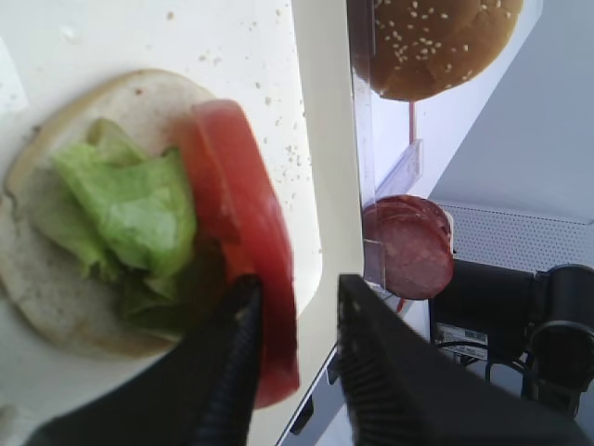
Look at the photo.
What distance is the point at (515, 102) from the camera at in m? 1.56 m
Work out how far the point at (446, 208) is from the camera's viewpoint. (in m) 1.80 m
How far away from the viewer does the point at (164, 75) sit in m? 0.14 m
